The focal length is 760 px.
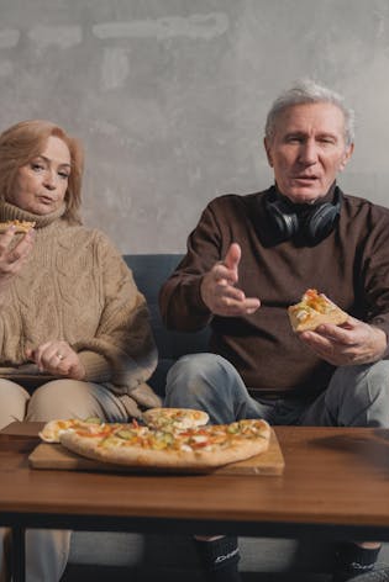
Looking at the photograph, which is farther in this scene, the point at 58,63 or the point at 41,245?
the point at 58,63

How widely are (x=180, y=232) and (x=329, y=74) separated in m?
0.91

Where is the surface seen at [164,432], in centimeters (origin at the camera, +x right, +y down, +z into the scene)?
(-4, 20, 112)

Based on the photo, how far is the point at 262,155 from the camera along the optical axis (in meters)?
3.29

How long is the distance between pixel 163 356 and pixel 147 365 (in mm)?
427

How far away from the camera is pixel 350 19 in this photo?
3.21 meters

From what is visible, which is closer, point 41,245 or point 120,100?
point 41,245

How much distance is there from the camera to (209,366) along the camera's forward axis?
5.26ft

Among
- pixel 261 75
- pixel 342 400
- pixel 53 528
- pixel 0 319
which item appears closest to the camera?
pixel 53 528

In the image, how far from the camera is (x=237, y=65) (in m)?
3.26

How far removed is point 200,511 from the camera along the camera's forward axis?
2.82 ft

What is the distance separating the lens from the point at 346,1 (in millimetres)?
3215

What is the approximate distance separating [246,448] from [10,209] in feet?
4.06

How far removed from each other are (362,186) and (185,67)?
910mm

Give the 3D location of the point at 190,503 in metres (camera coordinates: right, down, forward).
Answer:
(0.00, 0.24, 0.88)

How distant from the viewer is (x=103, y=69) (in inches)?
130

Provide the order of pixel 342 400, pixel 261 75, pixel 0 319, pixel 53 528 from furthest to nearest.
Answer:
pixel 261 75 > pixel 0 319 > pixel 342 400 > pixel 53 528

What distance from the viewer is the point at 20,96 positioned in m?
3.35

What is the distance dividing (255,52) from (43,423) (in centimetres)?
238

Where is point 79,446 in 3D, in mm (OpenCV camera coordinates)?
(-153, 208, 1021)

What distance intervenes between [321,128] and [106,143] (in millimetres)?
1653

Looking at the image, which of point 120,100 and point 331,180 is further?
point 120,100

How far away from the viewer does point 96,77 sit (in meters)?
3.32
